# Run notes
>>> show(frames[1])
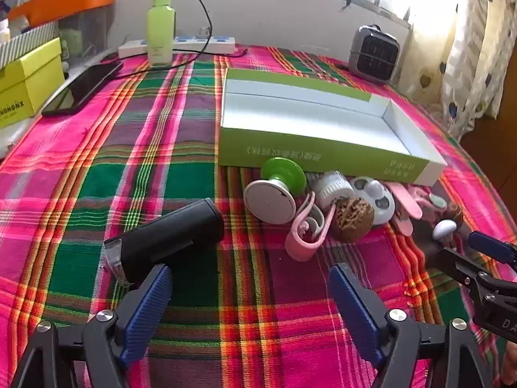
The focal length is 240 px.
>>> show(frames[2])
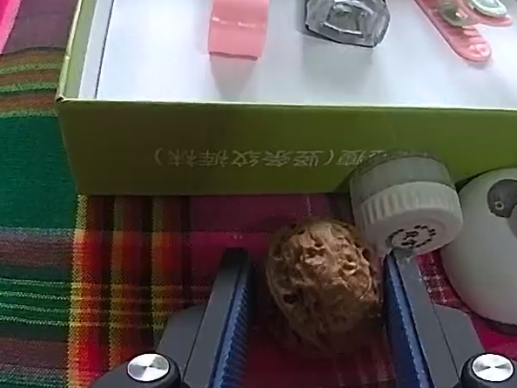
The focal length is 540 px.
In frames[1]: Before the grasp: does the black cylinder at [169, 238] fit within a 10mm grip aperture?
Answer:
no
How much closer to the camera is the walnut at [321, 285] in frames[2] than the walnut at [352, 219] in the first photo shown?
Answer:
36mm
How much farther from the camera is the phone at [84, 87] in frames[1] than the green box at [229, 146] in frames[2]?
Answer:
133mm
